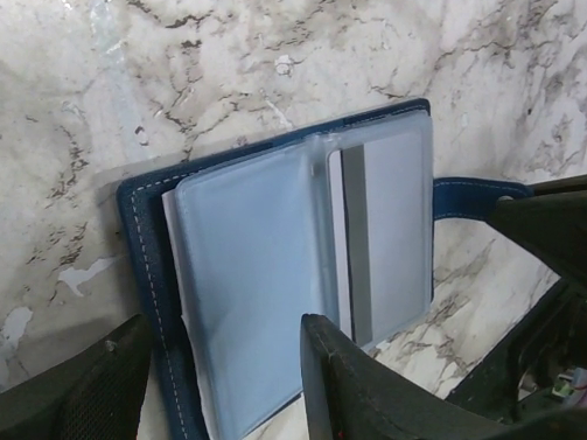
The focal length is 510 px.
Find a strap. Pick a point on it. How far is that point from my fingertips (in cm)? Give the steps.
Where the fingertips would meet: at (225, 325), depth ~ 14.9 cm
Strap: at (466, 196), depth ~ 24.2 cm
Forward = object depth - fingertip depth = 24.2 - 14.9 = 9.3 cm
Right of the fingertips ~ 11.1 cm
Down from the fingertips ~ -5.0 cm
Distance = sqrt(forward**2 + right**2 + down**2) = sqrt(9.3**2 + 11.1**2 + (-5.0)**2) = 15.3 cm
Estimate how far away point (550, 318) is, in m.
0.383
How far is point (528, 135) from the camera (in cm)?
31.2
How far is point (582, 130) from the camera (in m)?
0.370
